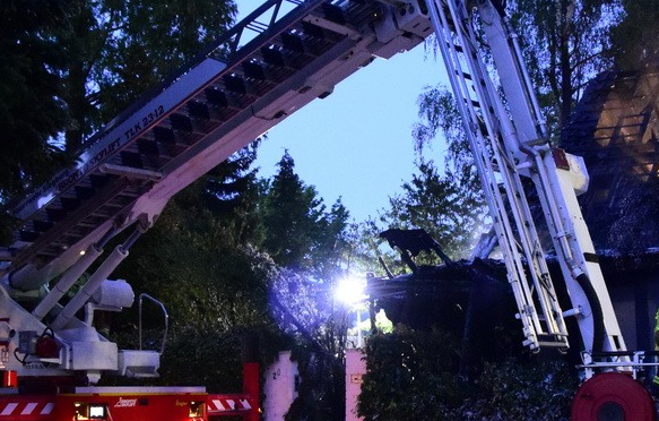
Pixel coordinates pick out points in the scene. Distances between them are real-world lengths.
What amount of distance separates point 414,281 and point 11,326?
8.03 metres

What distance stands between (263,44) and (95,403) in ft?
13.0

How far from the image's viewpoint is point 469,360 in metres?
17.1

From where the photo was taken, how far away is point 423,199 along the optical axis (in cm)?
4190

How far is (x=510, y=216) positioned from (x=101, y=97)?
654 inches

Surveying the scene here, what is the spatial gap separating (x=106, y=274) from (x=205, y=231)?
510 inches

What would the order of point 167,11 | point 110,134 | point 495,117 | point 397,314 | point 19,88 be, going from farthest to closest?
point 167,11 > point 397,314 > point 110,134 > point 495,117 > point 19,88

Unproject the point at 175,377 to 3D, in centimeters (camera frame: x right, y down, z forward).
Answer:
(-232, 252, 1769)

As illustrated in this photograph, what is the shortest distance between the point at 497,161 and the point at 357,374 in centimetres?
625

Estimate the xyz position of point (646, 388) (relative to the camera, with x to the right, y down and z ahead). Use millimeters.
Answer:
(2367, 1336, 8964)

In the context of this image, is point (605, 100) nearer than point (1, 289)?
No

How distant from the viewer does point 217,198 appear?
36389 millimetres

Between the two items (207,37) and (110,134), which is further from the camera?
(207,37)

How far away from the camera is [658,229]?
63.4 feet

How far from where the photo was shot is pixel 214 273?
21.8m

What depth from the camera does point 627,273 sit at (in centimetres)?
1932

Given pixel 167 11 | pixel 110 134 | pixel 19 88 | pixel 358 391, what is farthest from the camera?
pixel 167 11

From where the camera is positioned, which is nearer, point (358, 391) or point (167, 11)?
point (358, 391)

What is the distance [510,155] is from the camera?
10.4m

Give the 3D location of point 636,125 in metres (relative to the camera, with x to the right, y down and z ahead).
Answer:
(5.63, -1.56, 22.09)

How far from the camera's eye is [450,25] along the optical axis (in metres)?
10.9

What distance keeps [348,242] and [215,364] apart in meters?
39.6

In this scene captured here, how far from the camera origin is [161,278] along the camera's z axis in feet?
82.7
